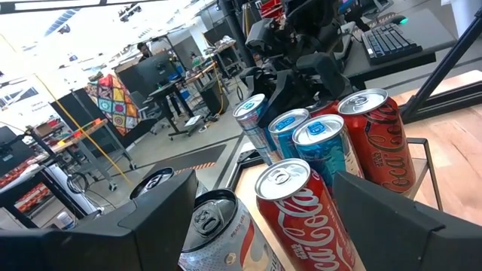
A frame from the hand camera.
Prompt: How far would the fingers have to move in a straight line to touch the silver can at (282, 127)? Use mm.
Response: Around 180 millimeters to the silver can at (282, 127).

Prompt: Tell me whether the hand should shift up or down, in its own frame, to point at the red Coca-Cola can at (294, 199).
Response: Go down.

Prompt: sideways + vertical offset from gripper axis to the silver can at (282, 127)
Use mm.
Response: Shift 34 millimeters to the right and 30 millimeters down.

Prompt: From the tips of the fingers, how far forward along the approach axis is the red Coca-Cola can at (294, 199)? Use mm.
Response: It's 70 millimeters.

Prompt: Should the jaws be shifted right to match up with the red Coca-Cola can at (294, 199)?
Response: Yes.

